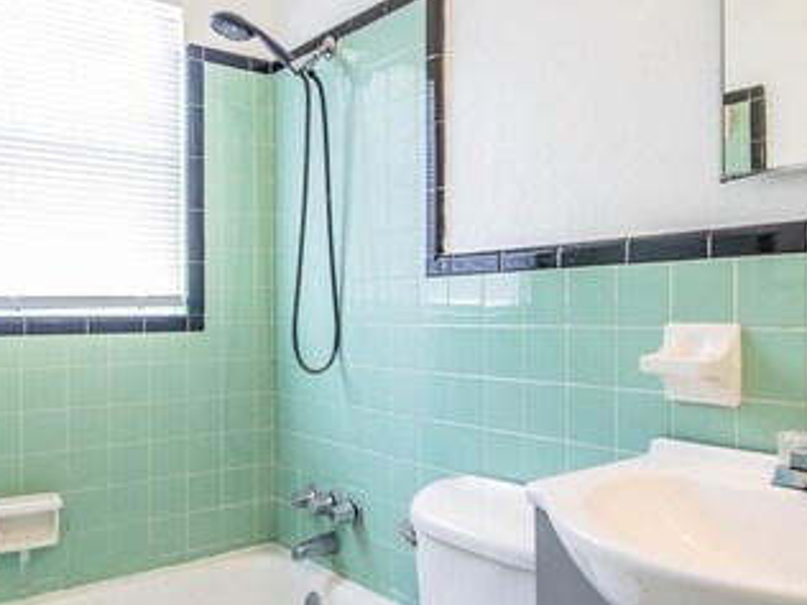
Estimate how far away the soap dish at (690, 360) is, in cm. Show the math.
Opposite edges: (638, 365), (742, 365)
Real size ~ 17.4 cm
Apparent size = 742 - 638 = 104 px
Focal length ~ 720 px
Distance = focal length * real size / apparent size = 720 * 17.4 / 104 = 120.5 cm
